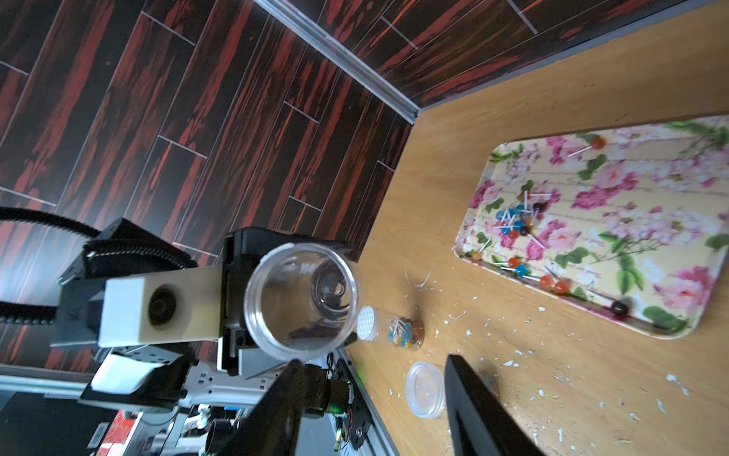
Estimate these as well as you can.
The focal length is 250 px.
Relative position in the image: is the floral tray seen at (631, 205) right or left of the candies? right
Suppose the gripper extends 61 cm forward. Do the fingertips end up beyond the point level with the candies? Yep.
